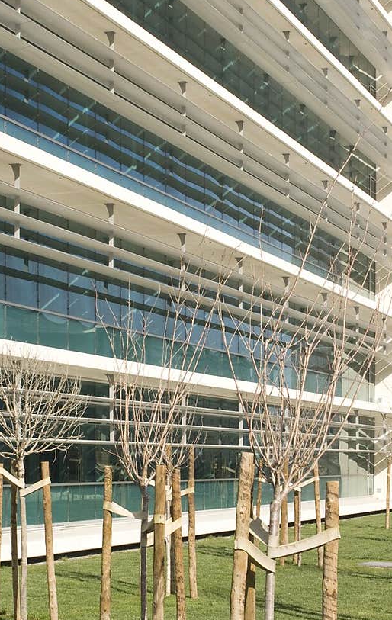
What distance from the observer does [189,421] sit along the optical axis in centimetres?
3531

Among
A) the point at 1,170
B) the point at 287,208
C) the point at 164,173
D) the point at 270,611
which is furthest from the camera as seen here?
the point at 287,208

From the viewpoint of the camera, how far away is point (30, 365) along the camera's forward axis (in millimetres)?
22446

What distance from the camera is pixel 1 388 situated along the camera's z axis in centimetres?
2005

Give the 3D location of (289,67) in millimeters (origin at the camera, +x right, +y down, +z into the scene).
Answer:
(3394, -8822, 41408)

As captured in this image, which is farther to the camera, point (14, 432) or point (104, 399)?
point (104, 399)

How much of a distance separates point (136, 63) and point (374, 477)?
90.8 ft

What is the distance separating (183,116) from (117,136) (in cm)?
249

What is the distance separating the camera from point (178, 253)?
3427 centimetres

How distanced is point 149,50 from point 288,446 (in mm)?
24649

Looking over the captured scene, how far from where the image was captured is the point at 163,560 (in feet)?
33.4

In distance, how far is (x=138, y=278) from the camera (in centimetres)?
3099

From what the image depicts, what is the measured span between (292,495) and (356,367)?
12.4 m

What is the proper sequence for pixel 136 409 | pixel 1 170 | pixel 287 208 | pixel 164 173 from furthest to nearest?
pixel 287 208, pixel 164 173, pixel 1 170, pixel 136 409

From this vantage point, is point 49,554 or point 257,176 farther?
point 257,176

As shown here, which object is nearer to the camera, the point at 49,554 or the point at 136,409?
the point at 49,554

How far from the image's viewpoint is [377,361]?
5345 cm

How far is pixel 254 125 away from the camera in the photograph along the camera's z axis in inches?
1512

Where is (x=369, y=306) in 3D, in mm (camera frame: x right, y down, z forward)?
(7022, -116, 45802)

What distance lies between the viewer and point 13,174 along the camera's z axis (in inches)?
1065

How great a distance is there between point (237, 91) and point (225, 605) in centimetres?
2556

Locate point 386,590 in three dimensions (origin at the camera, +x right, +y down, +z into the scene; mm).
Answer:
(3320, 4896, 19555)

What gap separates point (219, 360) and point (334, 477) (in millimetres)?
15120
